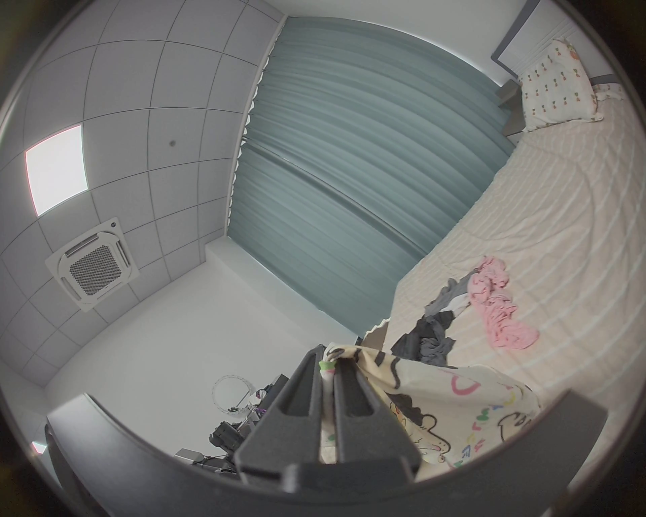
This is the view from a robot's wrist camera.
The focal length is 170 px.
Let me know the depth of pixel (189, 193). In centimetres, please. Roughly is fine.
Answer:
176 centimetres.
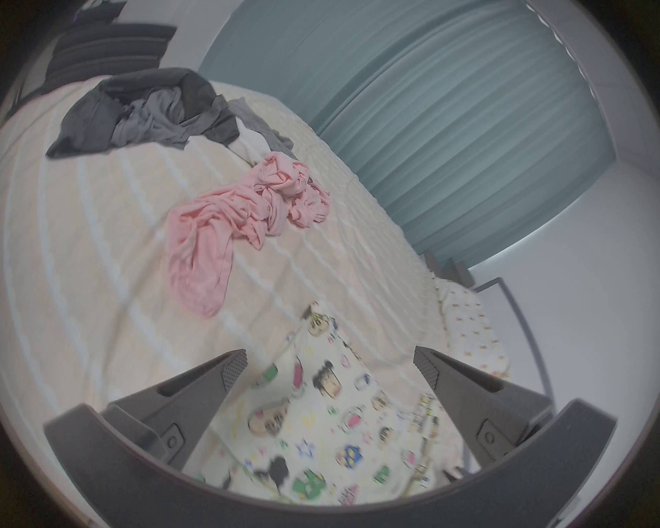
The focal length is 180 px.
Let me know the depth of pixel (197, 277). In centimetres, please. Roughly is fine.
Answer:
18 centimetres.
